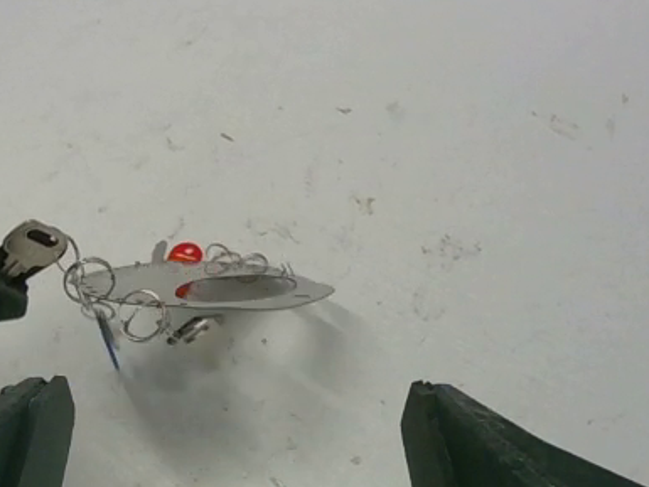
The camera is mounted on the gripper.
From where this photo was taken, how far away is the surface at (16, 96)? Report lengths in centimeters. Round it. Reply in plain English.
From the lens, the surface at (16, 96) is about 60 cm away.

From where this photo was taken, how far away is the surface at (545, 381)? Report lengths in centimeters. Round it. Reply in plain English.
From the lens, the surface at (545, 381) is about 43 cm away.

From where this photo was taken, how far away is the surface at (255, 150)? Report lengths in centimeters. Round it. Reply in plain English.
From the lens, the surface at (255, 150) is about 55 cm away.

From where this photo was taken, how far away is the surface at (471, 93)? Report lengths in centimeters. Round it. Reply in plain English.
From the lens, the surface at (471, 93) is about 58 cm away.

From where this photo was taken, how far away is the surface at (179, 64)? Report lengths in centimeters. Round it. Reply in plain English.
From the lens, the surface at (179, 64) is about 62 cm away.

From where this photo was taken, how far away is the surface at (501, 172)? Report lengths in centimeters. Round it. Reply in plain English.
From the lens, the surface at (501, 172) is about 53 cm away.

